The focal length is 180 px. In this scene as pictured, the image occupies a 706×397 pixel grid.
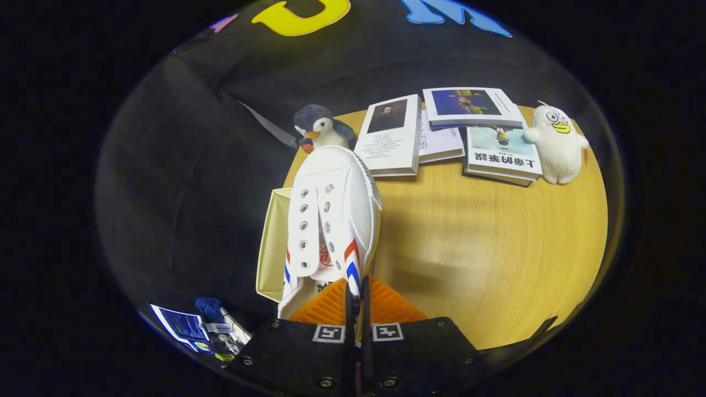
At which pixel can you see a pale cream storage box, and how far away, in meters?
[272, 248], 0.358 meters

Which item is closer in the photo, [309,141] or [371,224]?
[371,224]

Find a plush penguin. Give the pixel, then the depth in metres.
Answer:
[320, 128], 0.404 metres

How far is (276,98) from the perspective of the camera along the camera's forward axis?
0.679 m

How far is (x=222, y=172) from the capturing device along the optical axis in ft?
2.401

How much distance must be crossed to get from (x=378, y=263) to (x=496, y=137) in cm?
43.1

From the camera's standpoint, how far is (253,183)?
2.965ft

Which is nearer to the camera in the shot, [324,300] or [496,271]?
[324,300]

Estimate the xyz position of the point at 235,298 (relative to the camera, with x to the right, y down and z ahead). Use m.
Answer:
(-0.755, 0.654, 0.773)

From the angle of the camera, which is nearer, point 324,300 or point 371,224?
point 324,300

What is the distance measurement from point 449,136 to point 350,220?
361 millimetres

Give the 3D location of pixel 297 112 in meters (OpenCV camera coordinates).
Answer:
(-0.156, -0.271, 0.386)

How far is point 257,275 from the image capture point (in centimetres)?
31.4

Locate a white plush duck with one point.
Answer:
[557, 144]

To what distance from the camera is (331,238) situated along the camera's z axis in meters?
0.133

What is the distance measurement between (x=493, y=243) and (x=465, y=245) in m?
0.065

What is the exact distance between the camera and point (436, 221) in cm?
36.6

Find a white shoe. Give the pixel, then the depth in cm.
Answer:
[330,221], 13.5 cm

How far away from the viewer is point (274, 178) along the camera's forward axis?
1.017m

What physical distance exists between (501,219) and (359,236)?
13.47 inches

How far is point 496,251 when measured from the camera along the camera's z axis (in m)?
0.277

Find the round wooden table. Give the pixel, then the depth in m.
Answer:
(486, 243), 0.295 m
